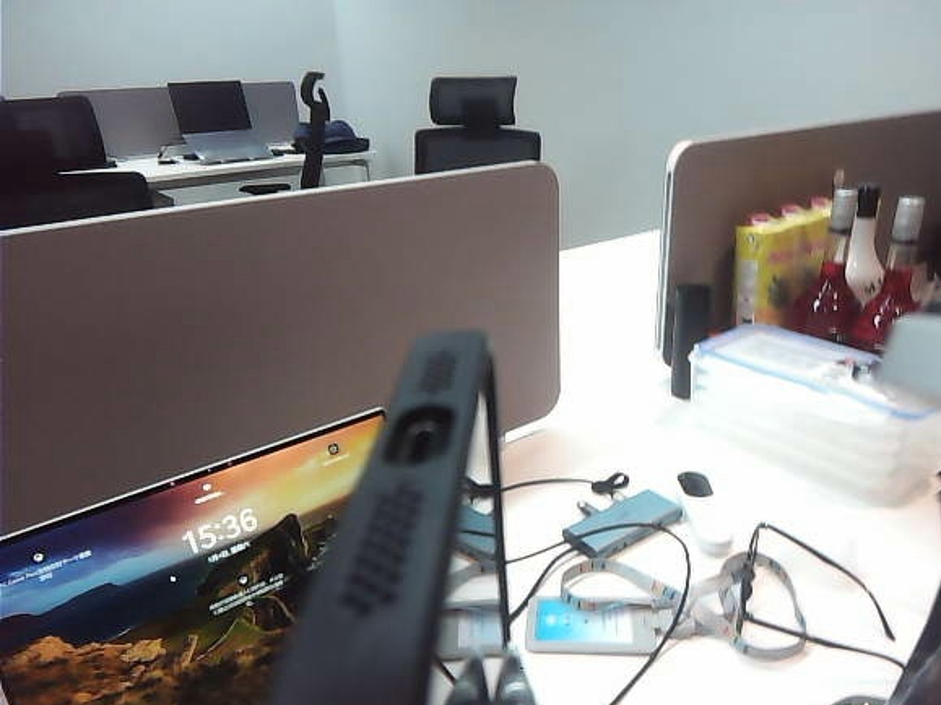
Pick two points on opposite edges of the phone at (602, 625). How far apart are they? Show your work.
True span ≈ 10.7 cm
Opposite edges: (527, 624), (652, 627)
Span in pixels = √((652 - 527)² + (627 - 624)²) = 125 px
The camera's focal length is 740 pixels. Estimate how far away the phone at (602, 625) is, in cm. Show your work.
Depth = focal length × true span / span in pixels = 740 × 10.7 / 125 = 63.3 cm
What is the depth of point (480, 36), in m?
3.465
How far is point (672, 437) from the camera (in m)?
0.953
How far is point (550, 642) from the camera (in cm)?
62.0
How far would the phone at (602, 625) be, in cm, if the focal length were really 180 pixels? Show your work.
Depth = focal length × true span / span in pixels = 180 × 10.7 / 125 = 15.4 cm
